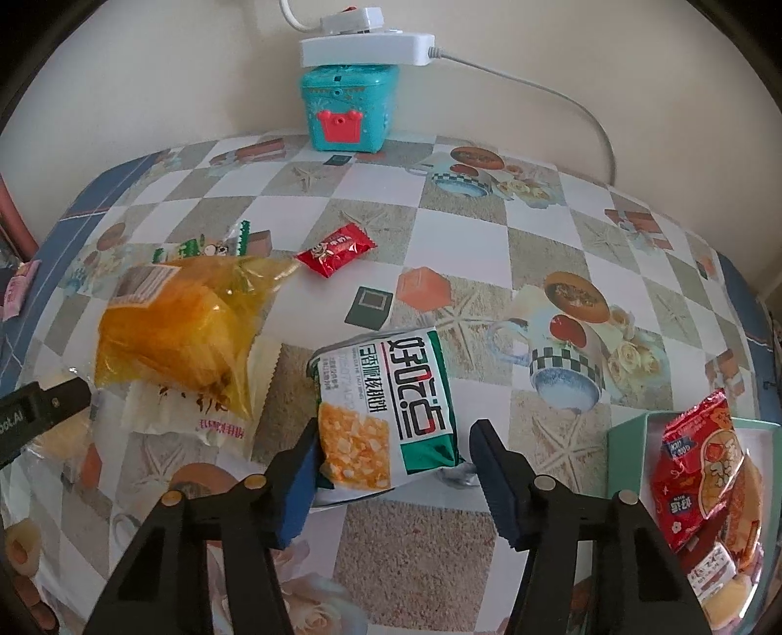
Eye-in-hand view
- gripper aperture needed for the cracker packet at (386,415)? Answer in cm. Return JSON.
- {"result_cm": 4.9}
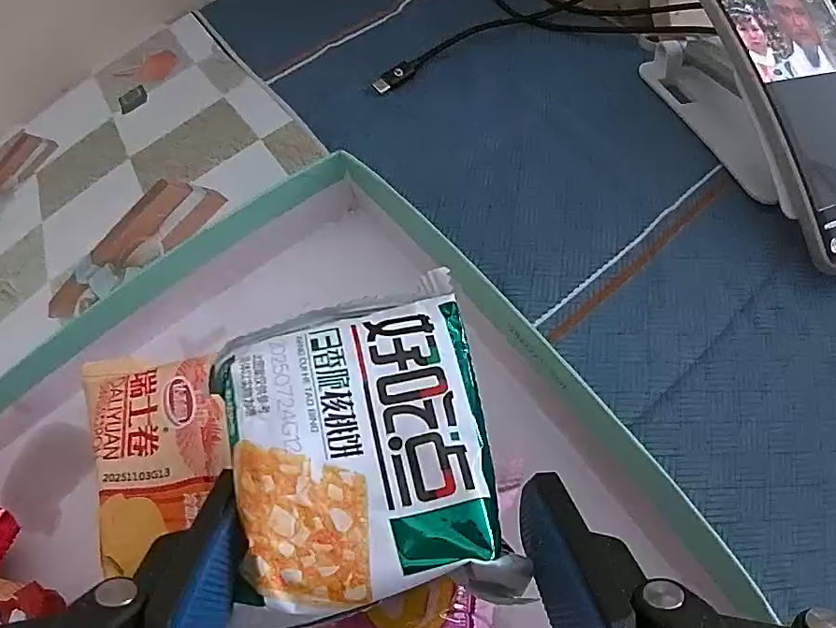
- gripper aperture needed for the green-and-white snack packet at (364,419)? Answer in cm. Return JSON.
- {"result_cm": 4.9}
